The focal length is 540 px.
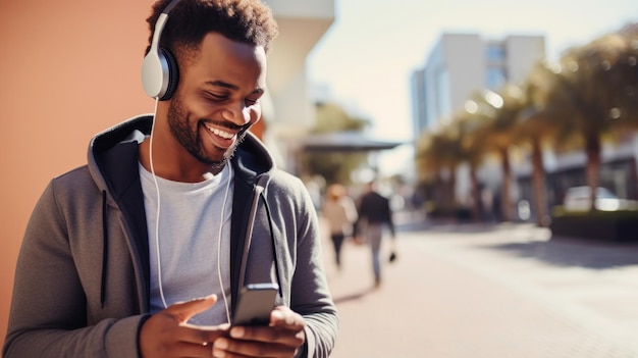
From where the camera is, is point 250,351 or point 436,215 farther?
point 436,215

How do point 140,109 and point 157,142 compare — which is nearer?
point 157,142

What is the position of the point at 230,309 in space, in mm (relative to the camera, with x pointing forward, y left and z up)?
(1567, 254, -376)

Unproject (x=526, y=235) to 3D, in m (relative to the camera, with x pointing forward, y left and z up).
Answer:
(20.80, -7.94, -2.15)

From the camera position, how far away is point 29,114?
2.78 metres

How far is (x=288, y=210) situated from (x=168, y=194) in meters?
0.38

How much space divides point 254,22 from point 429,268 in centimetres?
1114

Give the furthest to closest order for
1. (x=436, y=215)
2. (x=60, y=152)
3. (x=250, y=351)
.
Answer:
(x=436, y=215), (x=60, y=152), (x=250, y=351)

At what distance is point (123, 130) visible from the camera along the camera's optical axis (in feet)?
5.93

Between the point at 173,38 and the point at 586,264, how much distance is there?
11.8 metres

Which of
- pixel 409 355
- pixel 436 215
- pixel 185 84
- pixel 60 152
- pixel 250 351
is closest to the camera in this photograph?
pixel 250 351

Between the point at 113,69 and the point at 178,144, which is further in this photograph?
the point at 113,69

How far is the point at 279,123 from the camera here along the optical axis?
1752 cm

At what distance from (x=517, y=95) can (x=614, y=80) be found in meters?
9.74

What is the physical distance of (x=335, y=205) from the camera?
11.2 m

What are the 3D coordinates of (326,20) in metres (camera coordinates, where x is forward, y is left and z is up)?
(7.54, -0.11, 2.19)

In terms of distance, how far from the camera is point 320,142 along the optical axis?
64.5 ft

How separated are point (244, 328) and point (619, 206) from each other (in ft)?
90.0

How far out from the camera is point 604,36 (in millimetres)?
16094

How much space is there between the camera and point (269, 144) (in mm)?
12953

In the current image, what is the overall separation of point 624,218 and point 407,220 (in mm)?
24831

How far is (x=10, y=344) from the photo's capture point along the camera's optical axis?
56.0 inches

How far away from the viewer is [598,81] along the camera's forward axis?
1585 cm
